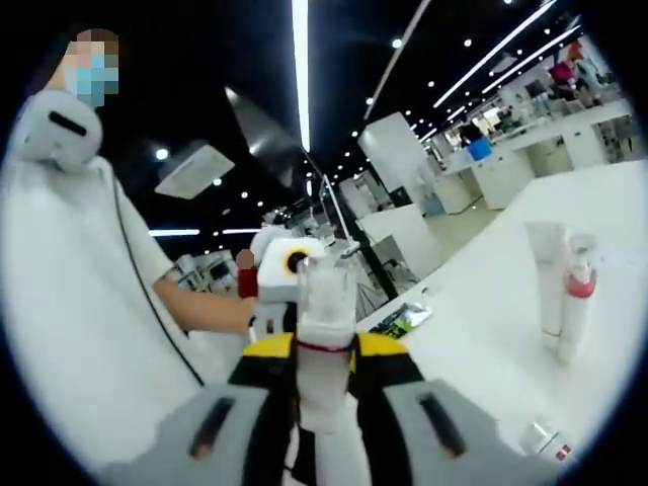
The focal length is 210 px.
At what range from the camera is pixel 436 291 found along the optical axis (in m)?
0.492

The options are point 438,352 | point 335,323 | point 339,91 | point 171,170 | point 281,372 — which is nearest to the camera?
point 281,372

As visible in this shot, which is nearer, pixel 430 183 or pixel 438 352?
pixel 438 352

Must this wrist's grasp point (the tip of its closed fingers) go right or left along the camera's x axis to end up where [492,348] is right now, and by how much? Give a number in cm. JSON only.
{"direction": "right", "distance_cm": 25.4}

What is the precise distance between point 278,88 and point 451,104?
15.436ft

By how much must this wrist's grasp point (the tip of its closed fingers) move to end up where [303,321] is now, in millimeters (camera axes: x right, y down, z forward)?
(-22, -15, -28)

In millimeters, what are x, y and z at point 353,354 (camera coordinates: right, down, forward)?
(15, 58, 97)

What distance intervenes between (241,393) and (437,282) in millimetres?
579

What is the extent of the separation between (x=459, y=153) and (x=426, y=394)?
11.890 ft

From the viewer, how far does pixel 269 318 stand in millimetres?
184

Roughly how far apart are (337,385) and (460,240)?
108.25 inches

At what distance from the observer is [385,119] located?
13.574 feet

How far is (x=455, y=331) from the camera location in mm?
324

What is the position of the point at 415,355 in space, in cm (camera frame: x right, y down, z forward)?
(17.1, 21.7, 33.4)

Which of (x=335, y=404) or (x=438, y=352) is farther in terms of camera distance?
(x=438, y=352)

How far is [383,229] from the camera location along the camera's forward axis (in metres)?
2.167

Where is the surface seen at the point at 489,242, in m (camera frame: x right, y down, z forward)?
(0.508, 0.004, 0.515)

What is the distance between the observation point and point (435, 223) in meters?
3.492

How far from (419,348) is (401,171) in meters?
4.389

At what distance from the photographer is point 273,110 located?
253.4 centimetres

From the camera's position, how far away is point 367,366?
0.263 ft

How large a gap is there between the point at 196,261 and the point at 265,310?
5.669 m

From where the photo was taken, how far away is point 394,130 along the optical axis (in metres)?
4.120

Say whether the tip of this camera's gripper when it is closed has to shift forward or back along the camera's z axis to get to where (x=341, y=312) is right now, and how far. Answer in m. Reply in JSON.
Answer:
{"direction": "back", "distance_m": 0.029}

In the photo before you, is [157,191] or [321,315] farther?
[157,191]

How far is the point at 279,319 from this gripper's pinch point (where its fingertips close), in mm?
78

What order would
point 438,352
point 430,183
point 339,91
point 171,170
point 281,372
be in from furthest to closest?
point 430,183 → point 339,91 → point 171,170 → point 438,352 → point 281,372
